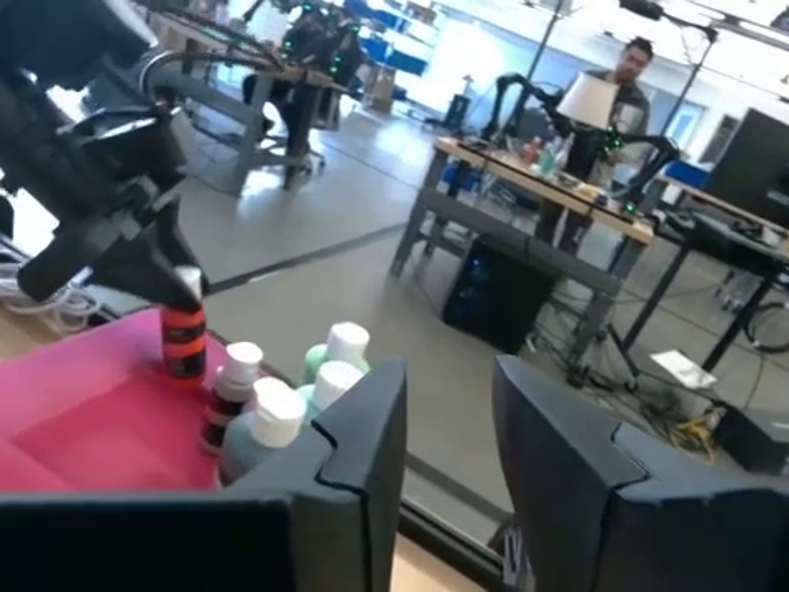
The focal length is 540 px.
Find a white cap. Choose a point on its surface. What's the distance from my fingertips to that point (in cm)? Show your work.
Where the fingertips would meet: at (461, 381), depth ≈ 10.9 cm
White cap: at (278, 403), depth ≈ 29.1 cm
Ahead = object depth - fingertip depth = 29.1 - 10.9 = 18.2 cm
Right of the fingertips ≈ -8.2 cm
Down from the fingertips ≈ 4.3 cm
Distance = √(ahead² + right² + down²) = √(18.2² + (-8.2)² + 4.3²) = 20.4 cm
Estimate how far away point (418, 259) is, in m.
3.542
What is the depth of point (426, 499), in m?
1.703
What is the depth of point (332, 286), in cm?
277.1
